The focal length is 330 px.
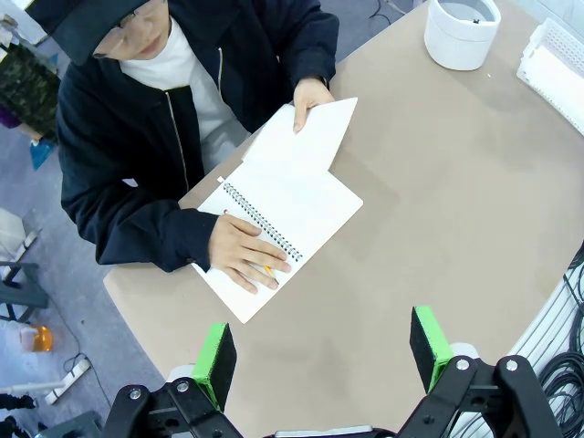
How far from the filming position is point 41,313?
1565mm

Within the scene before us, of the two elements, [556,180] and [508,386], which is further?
[556,180]

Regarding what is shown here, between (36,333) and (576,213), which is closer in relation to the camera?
(576,213)

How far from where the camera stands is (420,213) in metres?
0.51

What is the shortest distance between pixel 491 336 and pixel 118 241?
633mm

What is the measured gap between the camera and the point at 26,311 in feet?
4.98

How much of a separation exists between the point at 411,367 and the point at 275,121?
0.47 m

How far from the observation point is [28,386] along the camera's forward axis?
1119mm

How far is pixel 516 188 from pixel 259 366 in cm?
53.5

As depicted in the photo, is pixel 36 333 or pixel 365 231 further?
pixel 36 333

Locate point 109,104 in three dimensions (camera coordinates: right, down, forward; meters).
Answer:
(-0.304, -0.199, 0.468)

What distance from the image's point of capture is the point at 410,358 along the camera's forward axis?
1.503ft

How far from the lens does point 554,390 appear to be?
1.586 feet

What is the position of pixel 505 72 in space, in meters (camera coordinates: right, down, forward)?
(0.458, -0.323, 0.548)

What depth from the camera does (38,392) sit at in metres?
1.43

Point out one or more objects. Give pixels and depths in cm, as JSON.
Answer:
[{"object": "white slotted basket", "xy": [557, 67], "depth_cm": 52.6}, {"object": "white bin", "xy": [463, 31], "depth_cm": 46.0}, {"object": "open spiral notebook", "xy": [285, 213], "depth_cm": 54.7}]

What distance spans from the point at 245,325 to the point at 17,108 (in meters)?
1.68

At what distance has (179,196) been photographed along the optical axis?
697 millimetres
